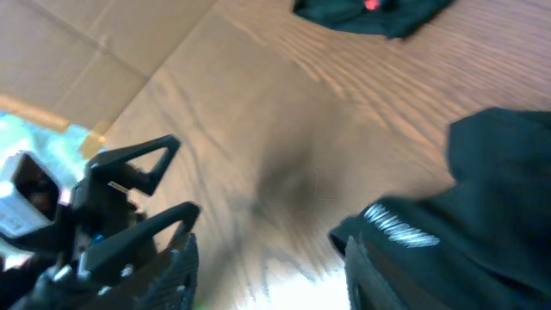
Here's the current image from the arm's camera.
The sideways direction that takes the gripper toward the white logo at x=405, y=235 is right.
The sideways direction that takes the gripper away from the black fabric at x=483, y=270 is left.
